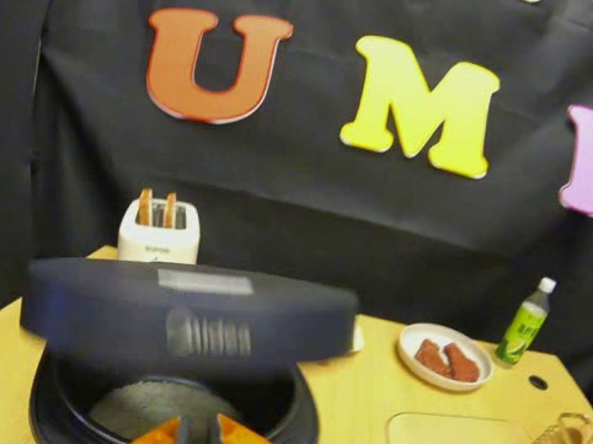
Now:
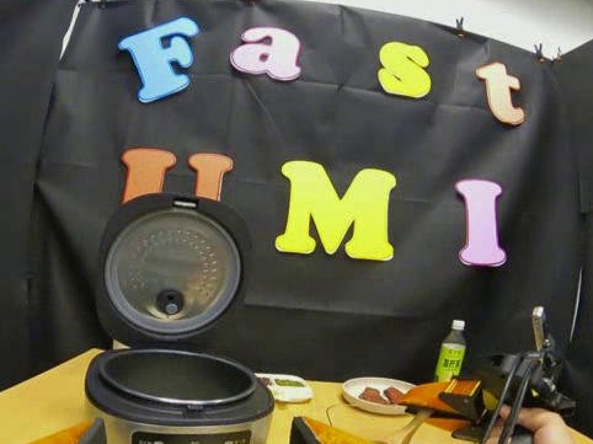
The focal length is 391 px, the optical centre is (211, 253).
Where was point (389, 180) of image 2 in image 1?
[491, 81]
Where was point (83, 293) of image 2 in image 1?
[98, 178]
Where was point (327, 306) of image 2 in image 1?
[397, 223]
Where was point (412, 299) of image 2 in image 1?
[497, 233]
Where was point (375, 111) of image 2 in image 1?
[478, 2]
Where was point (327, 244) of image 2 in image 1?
[407, 144]
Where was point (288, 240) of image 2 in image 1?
[358, 131]
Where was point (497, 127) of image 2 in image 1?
out of view
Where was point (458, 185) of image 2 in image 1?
[570, 108]
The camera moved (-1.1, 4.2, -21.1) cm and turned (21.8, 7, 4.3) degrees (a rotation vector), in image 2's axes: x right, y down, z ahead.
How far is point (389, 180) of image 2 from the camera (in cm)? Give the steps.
Match in image 1: (491, 81)
Lens distortion: too large to triangulate
Depth by eye ≈ 99.9 cm
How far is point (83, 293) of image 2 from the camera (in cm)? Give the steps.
Match in image 1: (98, 178)
Lens distortion: too large to triangulate
Depth by eye ≈ 107.5 cm
